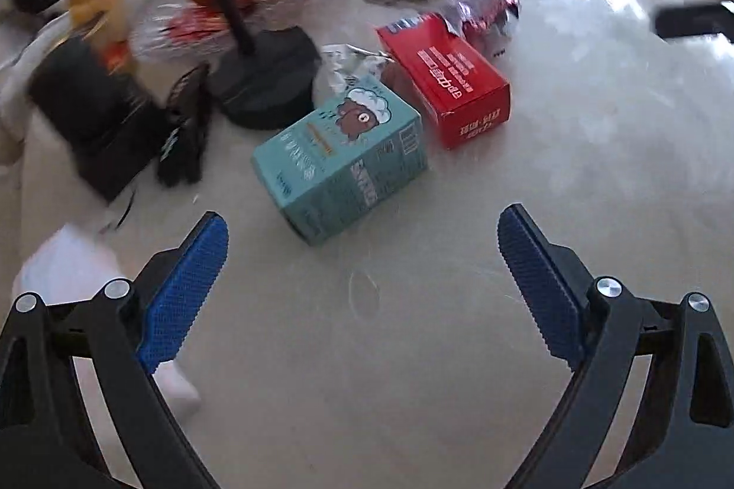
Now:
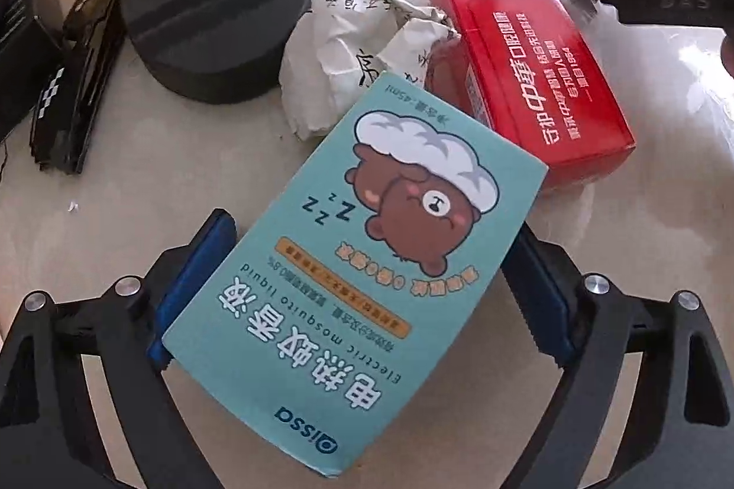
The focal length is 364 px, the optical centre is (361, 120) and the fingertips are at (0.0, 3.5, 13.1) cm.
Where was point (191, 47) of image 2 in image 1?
[260, 100]
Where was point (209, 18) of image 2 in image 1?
[265, 84]
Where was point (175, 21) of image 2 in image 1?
[247, 90]
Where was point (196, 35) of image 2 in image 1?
[261, 93]
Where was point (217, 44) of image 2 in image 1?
[274, 95]
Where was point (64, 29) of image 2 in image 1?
[168, 108]
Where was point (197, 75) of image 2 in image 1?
[266, 112]
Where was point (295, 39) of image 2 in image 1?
[313, 79]
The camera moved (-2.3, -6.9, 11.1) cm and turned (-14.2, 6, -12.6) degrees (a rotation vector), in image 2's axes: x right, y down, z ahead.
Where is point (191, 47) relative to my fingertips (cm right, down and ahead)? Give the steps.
In image 1: (260, 100)
Lens distortion: noticeable, but triangulation still works here
With the camera's turn undone = (260, 100) rotated by (14.2, -6, 12.6) degrees = (229, -24)
Disparity in y = -24 - 47 = -71 px
Pixels from centre = -24 - 120 = -144 px
Depth = (focal length · move down - pixels from centre · move ahead) / disparity = (364 · (-6.9) - (-144) · 11.1) / (-71) = (-2511.6 - (-1598.4)) / (-71) = -913.2 / (-71) = 12.9 cm
Right of the camera ≈ -6.7 cm
Down from the camera ≈ -2.8 cm
Offset = (right, down, depth) - fingertips = (-6.7, -2.8, 12.9) - (0.0, 3.5, 13.1) = (-6.7, -6.3, -0.2) cm
Between the fingers? no
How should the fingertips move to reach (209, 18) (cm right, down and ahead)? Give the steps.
In image 1: (265, 84)
Lens distortion: too large to triangulate
Depth ≈ 13.9 cm
Right of the camera ≈ -6.4 cm
Down from the camera ≈ -4.3 cm
Offset = (right, down, depth) - fingertips = (-6.4, -4.3, 13.9) - (0.0, 3.5, 13.1) = (-6.4, -7.8, 0.8) cm
Between the fingers? no
